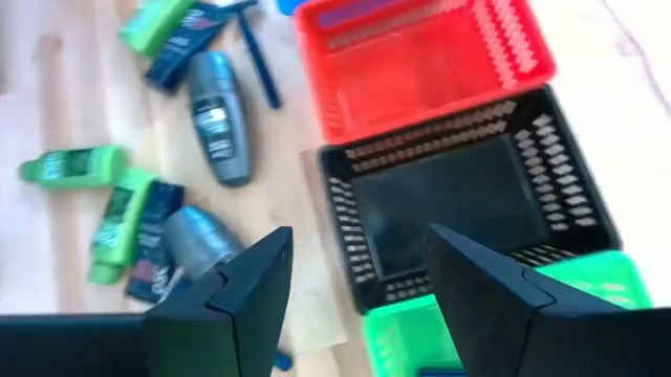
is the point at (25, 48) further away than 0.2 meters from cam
yes
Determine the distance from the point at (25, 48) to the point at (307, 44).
0.350 meters
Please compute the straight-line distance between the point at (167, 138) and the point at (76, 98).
0.121 meters
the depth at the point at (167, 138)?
0.321 meters
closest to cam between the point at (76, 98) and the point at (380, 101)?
the point at (380, 101)
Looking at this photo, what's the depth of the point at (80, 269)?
0.308 meters
